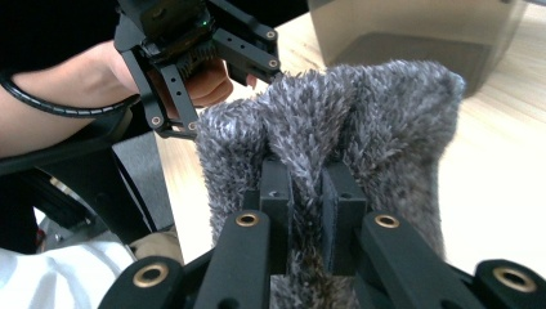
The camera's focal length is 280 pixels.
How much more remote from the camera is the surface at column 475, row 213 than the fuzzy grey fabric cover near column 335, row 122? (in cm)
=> 13.3
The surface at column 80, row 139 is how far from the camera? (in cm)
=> 35.7
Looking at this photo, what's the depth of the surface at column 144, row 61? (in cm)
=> 18.9
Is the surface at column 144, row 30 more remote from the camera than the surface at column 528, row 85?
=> No.
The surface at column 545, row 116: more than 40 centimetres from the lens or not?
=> No.
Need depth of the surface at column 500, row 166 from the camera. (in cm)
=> 23.8
